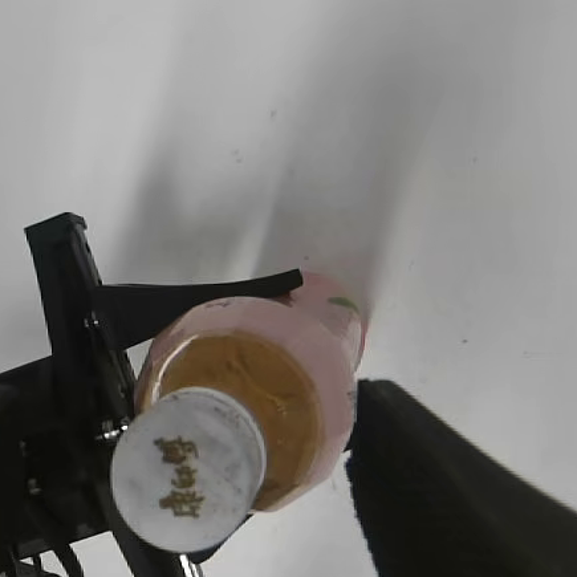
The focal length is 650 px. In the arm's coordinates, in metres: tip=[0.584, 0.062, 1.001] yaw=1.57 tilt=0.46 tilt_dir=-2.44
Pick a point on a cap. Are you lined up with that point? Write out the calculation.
Cap: at (186, 468)
Where the gripper would land: (201, 418)
Gap right in the image ≈ -0.003 m
Gap up in the image ≈ -0.010 m
Image right, in the arm's axes = (cos(yaw), sin(yaw)) = (cos(1.57), sin(1.57)) = (0.001, 1.000)
Image up, in the arm's axes = (-sin(yaw), cos(yaw)) = (-1.000, 0.001)
Move = gap right × image right + gap up × image up = -0.003 × (0.001, 1.000) + (-0.010) × (-1.000, 0.001) = (0.010, -0.003) m
Target = tip + move = (0.584, 0.062) + (0.010, -0.003) = (0.594, 0.059) m
Distance to move = √(0.010² + (-0.003)²) = 0.010 m
Lined up (within 0.02 m)? 0.010 < 0.02, so yes
